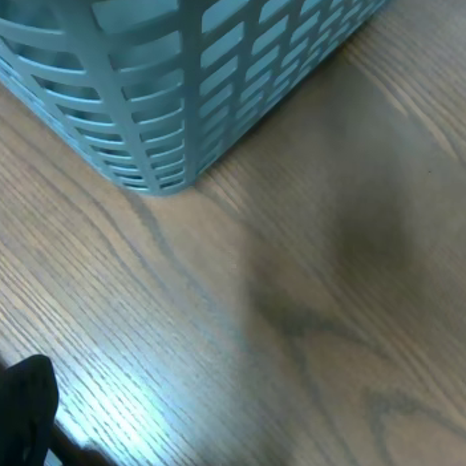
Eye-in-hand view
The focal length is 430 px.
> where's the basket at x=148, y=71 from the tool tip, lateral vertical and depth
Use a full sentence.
Relative to the jaws and in their own frame, the basket at x=148, y=71 is 0.041 m to the left, 0.055 m up and 0.096 m forward.
